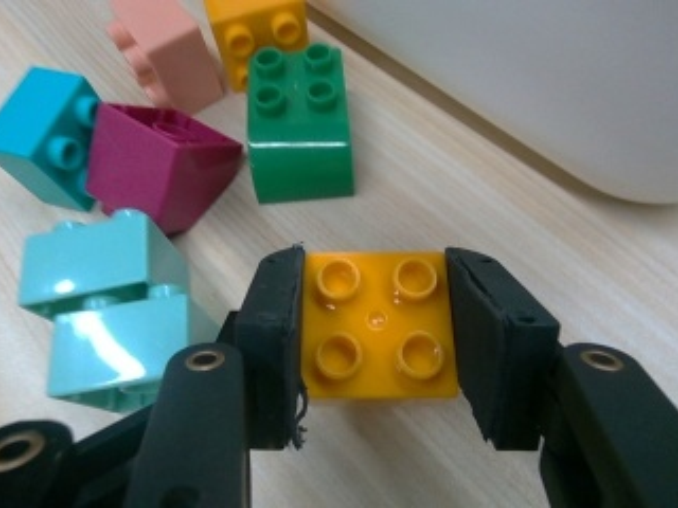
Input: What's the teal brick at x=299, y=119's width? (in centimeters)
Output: 3.0
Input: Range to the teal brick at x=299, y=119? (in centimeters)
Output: 14.1
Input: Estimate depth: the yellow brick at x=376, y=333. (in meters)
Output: 0.095
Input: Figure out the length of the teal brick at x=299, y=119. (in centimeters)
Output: 4.8
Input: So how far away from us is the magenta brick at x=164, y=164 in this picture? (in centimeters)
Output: 12.7
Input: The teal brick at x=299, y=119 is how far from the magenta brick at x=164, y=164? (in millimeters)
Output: 42
